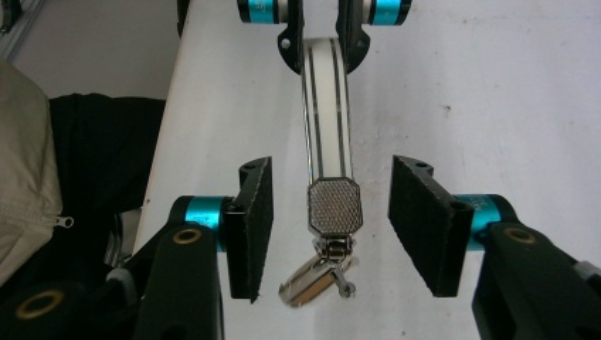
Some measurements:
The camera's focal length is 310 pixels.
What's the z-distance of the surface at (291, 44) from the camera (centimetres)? 11.5 cm
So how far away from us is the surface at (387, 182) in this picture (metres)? 0.254 m
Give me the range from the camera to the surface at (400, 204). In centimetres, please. 11.4 cm
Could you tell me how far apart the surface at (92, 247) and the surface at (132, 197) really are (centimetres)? 7.1 cm
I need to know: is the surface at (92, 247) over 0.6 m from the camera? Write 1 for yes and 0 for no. 0
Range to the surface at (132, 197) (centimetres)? 39.2 cm
